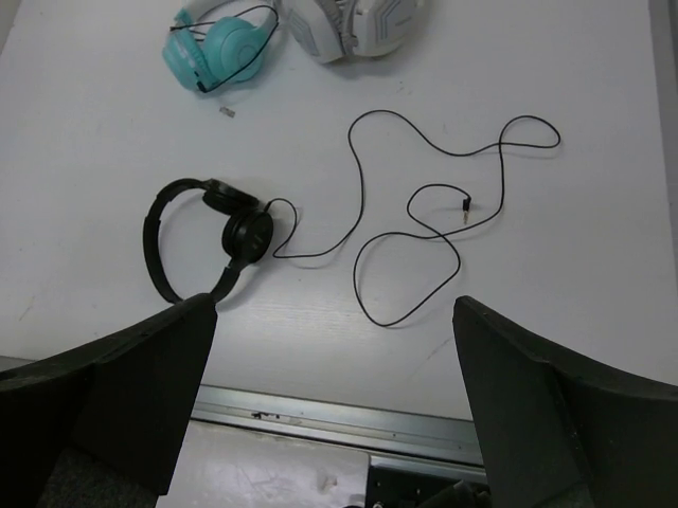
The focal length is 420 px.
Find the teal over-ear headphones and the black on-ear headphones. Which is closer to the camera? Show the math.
Teal over-ear headphones: at (217, 58), depth ≈ 56.6 cm
Black on-ear headphones: at (248, 232), depth ≈ 48.1 cm
Depths: 48.1 < 56.6
Answer: black on-ear headphones
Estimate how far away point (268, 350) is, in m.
0.50
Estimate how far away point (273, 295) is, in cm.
51.6
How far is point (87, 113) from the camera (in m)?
0.69
